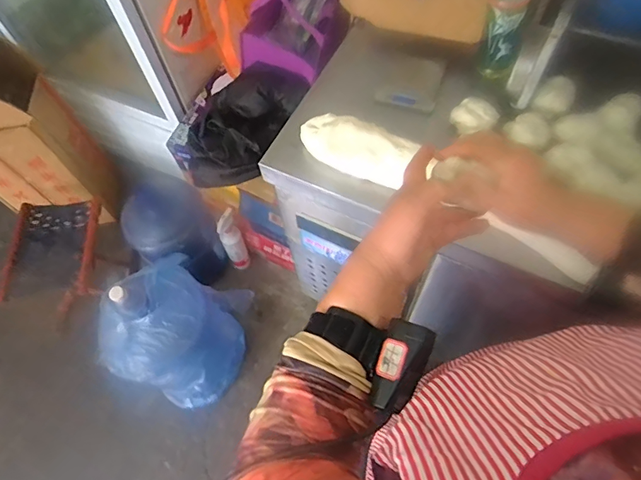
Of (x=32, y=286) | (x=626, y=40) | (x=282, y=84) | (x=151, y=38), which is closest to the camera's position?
(x=626, y=40)

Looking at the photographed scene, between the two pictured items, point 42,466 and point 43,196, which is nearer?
point 42,466

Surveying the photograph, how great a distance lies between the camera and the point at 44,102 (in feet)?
4.44

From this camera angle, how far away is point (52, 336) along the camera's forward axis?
143.2 cm

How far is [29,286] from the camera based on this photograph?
4.067ft

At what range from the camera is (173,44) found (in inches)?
43.96

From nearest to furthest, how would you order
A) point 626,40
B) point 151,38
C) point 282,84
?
1. point 626,40
2. point 282,84
3. point 151,38

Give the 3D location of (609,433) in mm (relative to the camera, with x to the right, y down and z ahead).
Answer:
(146, 98, 227)

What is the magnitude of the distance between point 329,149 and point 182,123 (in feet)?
2.23

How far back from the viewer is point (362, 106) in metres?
0.83

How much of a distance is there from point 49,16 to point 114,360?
1.09 meters

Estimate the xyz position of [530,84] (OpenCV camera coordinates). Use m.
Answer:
(0.348, -0.259, 0.746)

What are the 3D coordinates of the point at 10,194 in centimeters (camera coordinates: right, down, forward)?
(-99.0, -14.6, 143.6)

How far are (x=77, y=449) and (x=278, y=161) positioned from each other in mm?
1140

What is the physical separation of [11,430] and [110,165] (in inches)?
35.68

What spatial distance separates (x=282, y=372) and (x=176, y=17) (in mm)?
1038

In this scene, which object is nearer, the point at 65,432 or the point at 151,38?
the point at 151,38

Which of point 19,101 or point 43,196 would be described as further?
point 43,196

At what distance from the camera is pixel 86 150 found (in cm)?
154.4

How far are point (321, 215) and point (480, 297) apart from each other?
0.32 metres

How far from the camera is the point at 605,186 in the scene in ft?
2.21

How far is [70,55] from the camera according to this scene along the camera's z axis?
58.87 inches

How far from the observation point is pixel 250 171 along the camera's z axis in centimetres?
90.5
